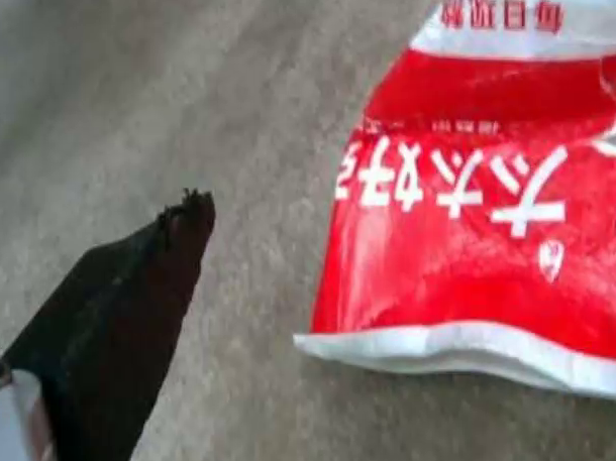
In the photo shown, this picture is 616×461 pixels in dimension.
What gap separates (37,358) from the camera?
0.257 feet

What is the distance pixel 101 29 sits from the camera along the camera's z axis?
0.34 metres

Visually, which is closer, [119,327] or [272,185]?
[119,327]

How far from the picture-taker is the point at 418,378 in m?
0.16

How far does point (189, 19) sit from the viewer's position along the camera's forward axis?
30.3cm

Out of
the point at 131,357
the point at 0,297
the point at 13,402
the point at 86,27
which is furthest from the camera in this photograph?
the point at 86,27

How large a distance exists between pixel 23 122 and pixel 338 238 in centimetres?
26.4

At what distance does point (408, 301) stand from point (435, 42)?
58 millimetres

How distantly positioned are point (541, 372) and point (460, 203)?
0.04 meters

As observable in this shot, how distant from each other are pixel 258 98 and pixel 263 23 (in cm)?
4.2

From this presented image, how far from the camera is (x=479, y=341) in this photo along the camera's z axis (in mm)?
133

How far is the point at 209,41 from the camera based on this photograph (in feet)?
0.93

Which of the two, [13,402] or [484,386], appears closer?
[13,402]

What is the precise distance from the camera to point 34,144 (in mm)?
319

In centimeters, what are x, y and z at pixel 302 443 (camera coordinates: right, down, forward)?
(-0.1, 5.3, 16.5)

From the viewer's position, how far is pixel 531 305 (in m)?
0.13

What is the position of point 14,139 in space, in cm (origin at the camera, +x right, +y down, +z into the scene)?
(-18.1, -4.3, 33.2)

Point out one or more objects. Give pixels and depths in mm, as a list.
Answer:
- packet (596, 183): 127 mm
